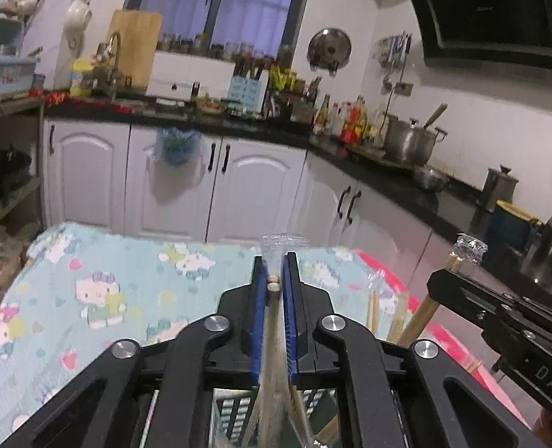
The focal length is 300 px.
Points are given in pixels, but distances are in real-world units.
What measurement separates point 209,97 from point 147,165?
0.578 m

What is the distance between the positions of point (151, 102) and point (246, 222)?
83.3 centimetres

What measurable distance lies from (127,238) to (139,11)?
58.59 inches

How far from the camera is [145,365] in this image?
0.070 meters

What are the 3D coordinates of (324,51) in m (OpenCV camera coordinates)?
(0.315, -1.090, 1.651)

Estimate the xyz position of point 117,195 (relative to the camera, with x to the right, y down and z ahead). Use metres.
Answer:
(-0.716, -0.116, 1.209)

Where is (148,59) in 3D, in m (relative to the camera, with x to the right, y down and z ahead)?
(-0.736, -0.926, 1.400)

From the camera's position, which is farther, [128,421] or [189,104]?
[189,104]

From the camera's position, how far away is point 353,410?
0.173ft

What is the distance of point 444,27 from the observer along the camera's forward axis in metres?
0.980

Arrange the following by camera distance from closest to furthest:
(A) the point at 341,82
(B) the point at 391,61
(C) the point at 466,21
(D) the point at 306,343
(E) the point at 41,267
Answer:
(D) the point at 306,343, (E) the point at 41,267, (C) the point at 466,21, (B) the point at 391,61, (A) the point at 341,82

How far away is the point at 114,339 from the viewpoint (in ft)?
1.132

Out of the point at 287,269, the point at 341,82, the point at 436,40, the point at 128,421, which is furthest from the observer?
the point at 341,82

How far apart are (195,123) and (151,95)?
2.034ft

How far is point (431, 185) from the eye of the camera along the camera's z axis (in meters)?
0.868

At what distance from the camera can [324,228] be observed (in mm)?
1213

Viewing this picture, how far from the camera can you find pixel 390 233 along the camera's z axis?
85.0 centimetres

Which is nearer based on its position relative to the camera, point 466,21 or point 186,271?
point 186,271

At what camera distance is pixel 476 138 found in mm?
1058

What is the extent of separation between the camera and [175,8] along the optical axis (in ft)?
4.666

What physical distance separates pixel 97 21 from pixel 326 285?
5.968ft

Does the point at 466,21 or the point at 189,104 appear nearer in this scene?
the point at 466,21

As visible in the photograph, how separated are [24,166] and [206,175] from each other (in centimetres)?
83.4
